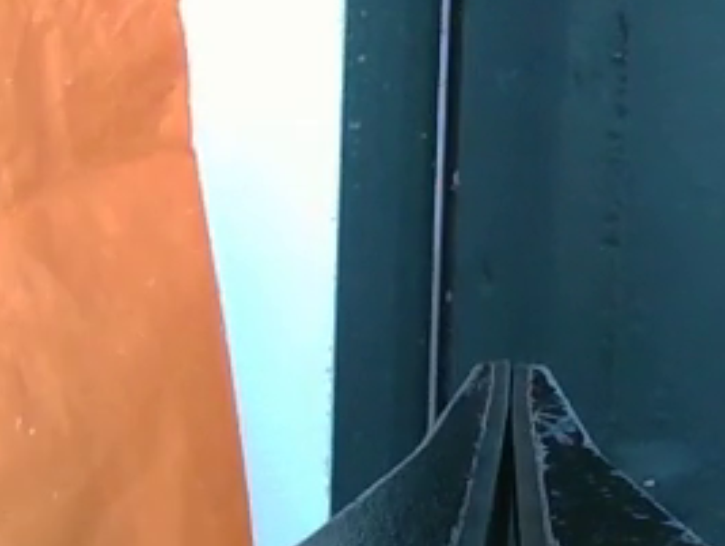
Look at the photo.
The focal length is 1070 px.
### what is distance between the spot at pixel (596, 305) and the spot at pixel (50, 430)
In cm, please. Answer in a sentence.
The distance separating the spot at pixel (596, 305) and the spot at pixel (50, 430) is roughly 18.2 cm.

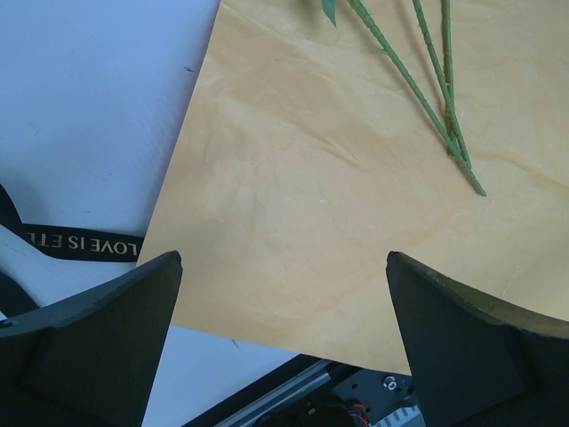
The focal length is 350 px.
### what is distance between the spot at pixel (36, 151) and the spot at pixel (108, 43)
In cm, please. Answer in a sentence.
The distance separating the spot at pixel (36, 151) and the spot at pixel (108, 43) is roughly 9.0 cm.

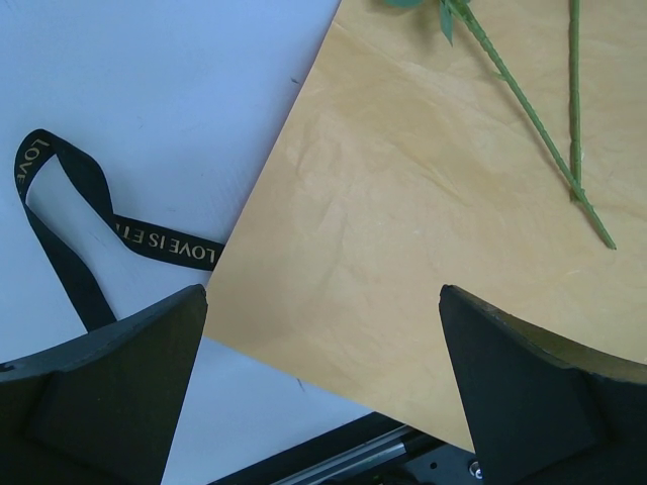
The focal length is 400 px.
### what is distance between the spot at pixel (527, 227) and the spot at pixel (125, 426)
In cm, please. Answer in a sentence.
The distance separating the spot at pixel (527, 227) and the spot at pixel (125, 426) is roughly 31.6 cm.

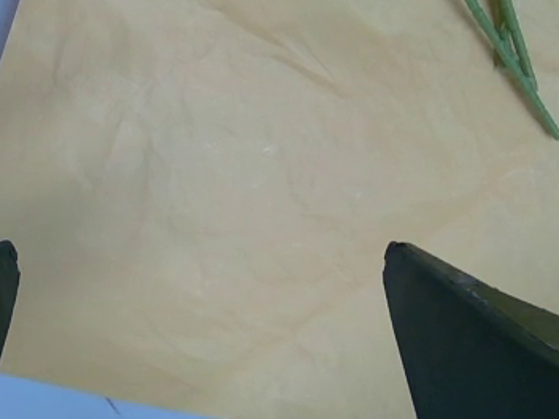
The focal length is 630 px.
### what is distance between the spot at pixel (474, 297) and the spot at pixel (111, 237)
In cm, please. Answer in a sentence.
The distance separating the spot at pixel (474, 297) and the spot at pixel (111, 237) is roughly 20.3 cm.

